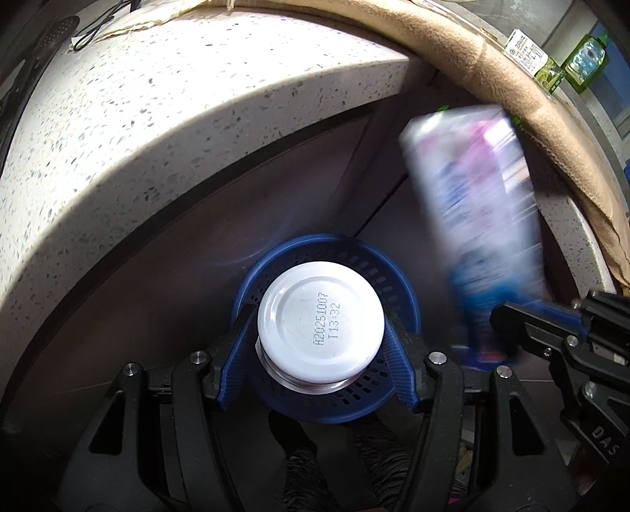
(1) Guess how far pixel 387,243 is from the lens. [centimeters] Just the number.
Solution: 37.2
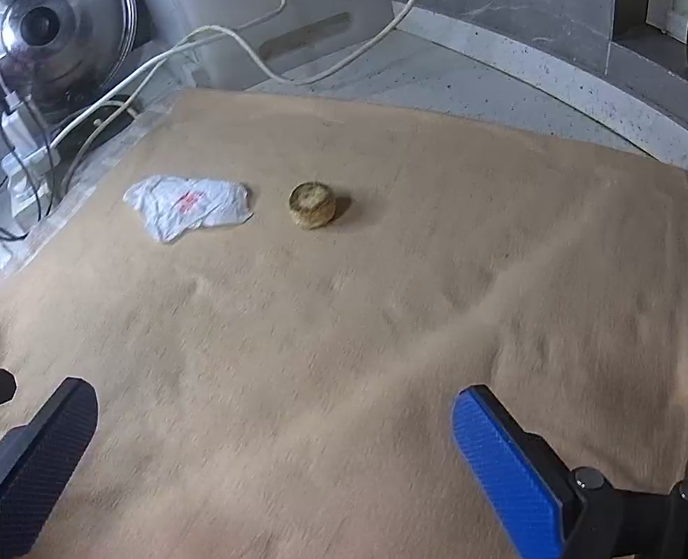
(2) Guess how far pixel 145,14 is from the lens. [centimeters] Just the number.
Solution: 55.3
